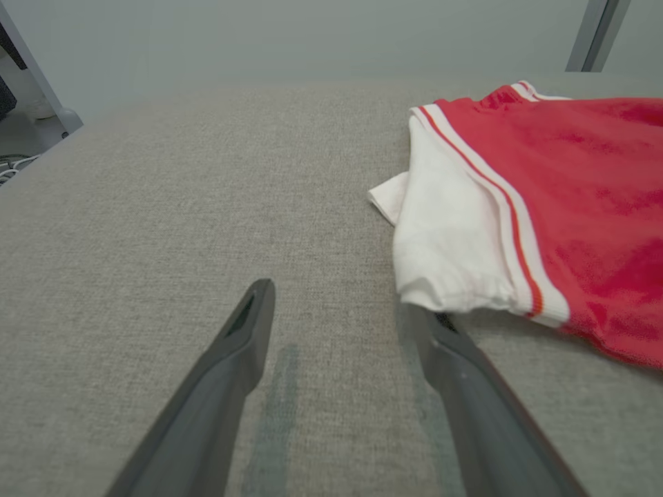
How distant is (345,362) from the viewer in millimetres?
116

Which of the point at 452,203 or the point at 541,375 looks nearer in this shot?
the point at 541,375

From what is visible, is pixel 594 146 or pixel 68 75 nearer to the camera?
pixel 594 146

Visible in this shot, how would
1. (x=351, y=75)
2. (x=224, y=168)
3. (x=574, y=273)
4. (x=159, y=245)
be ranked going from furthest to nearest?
1. (x=351, y=75)
2. (x=224, y=168)
3. (x=159, y=245)
4. (x=574, y=273)

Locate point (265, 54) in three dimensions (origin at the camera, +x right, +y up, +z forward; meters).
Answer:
(-0.114, 0.336, 0.596)

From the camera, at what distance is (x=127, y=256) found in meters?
0.17

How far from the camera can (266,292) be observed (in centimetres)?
9.6

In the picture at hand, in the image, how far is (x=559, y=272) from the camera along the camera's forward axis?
0.12m

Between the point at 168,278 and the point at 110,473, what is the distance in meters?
0.08

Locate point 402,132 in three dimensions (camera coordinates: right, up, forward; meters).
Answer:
(0.047, 0.076, 0.221)

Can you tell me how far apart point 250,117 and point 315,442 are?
0.24m

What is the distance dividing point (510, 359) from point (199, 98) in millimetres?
332

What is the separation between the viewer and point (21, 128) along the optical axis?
1.25 metres

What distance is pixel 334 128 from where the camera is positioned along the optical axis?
0.778 feet

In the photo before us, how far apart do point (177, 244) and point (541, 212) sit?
0.17 meters

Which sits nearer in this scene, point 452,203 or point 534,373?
point 534,373

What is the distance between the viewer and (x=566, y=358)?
0.11m

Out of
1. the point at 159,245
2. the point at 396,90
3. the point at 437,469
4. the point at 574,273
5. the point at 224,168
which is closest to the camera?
the point at 437,469

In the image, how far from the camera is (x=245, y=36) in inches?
22.85

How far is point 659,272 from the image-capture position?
116mm

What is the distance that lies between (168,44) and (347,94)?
49.0cm

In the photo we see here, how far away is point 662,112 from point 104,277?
0.31 m

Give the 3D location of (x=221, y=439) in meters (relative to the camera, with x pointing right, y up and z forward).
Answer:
(-0.022, -0.038, 0.066)
